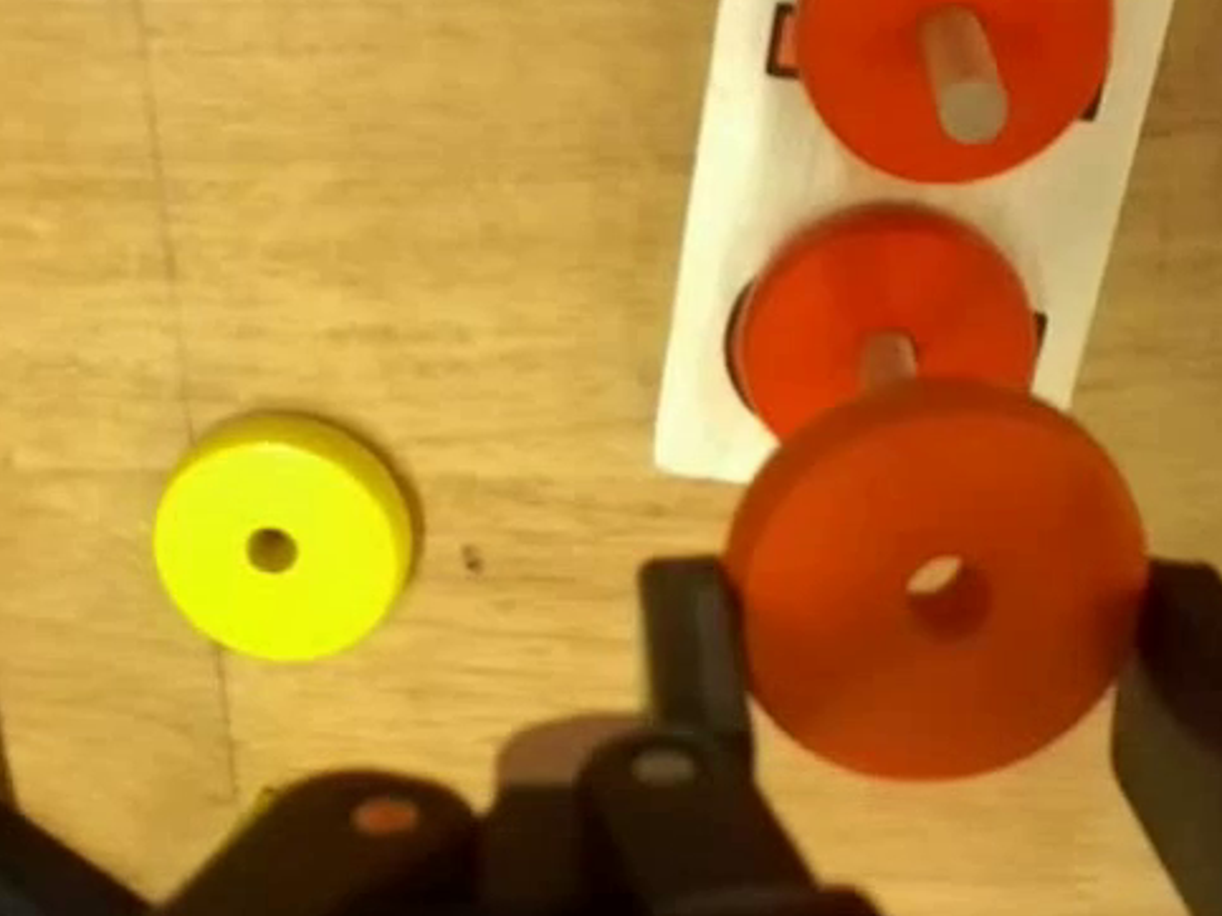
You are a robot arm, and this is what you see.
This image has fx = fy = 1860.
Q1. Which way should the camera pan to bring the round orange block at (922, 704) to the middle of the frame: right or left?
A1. Right.

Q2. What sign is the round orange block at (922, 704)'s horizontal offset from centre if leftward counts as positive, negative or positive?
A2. Negative.

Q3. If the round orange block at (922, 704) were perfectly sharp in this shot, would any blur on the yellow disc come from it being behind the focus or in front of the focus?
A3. Behind the focus.

